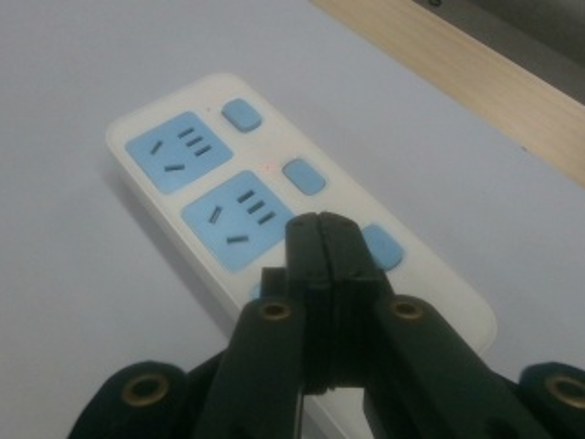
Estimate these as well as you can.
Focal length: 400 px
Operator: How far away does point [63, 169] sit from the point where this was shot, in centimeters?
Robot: 19.2 cm
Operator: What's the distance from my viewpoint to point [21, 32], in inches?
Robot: 9.2 in
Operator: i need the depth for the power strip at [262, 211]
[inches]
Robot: 6.2 in
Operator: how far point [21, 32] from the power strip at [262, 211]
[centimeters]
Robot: 20.4 cm
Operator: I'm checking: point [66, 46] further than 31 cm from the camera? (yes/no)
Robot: No
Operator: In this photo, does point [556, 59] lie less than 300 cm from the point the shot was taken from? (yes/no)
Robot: Yes
